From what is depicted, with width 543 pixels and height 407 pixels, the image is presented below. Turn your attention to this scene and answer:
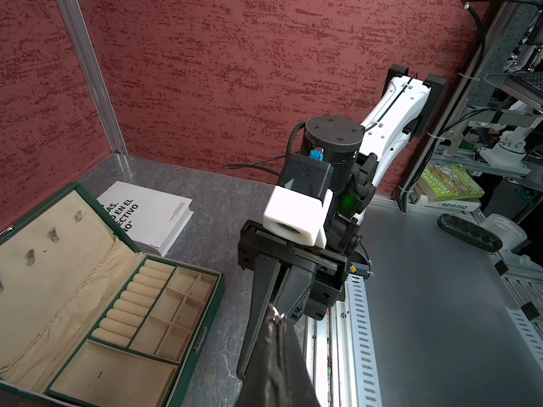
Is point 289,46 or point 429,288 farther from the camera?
point 289,46

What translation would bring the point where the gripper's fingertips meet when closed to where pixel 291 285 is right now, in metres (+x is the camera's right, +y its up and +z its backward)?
(0.014, -0.012, -0.088)

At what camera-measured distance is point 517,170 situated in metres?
0.959

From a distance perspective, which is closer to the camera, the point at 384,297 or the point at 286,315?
the point at 286,315

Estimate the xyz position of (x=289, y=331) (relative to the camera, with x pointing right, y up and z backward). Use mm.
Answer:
(7, -45, -85)

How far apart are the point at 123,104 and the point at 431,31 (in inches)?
35.34

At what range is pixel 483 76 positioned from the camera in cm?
52.9

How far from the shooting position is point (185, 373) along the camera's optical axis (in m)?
0.352

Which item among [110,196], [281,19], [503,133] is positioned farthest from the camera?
[503,133]

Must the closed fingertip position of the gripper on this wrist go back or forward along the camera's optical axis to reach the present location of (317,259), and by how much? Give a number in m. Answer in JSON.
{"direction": "forward", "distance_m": 0.106}

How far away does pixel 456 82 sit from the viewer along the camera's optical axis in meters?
0.555

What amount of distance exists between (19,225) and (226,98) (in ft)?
1.769

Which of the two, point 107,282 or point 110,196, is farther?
point 110,196

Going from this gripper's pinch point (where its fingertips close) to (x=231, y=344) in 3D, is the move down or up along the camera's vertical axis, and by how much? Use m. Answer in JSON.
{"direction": "down", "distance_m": 0.192}

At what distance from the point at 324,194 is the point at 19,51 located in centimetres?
79.2

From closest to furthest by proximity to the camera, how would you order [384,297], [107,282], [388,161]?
[388,161] → [107,282] → [384,297]

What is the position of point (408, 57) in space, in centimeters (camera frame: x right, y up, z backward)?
(33.9, 33.8, -55.3)

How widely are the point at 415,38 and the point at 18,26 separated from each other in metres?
0.913

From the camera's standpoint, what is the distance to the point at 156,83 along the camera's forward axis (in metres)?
0.705

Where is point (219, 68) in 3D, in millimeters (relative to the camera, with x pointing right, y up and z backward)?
(-147, 356, -647)

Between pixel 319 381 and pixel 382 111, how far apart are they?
0.433m

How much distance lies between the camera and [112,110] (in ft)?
2.568

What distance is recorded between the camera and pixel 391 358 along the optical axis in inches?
16.88

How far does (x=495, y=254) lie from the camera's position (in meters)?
0.625

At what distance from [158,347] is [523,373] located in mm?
674

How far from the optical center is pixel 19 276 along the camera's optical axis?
31.8 cm

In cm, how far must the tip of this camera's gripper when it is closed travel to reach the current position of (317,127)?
18.4
